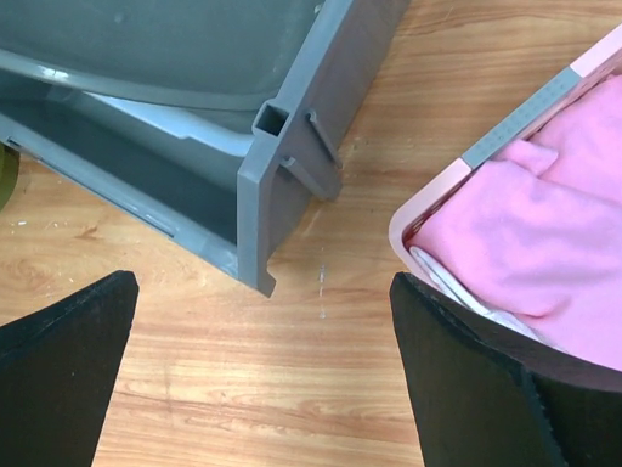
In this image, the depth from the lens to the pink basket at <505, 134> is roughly 27.7 cm.
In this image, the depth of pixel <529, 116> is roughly 27.7 cm.
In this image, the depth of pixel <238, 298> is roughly 38.5 cm.
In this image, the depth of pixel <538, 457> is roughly 6.8 cm.
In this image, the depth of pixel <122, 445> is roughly 39.1 cm.
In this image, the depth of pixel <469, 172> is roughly 28.0 cm.
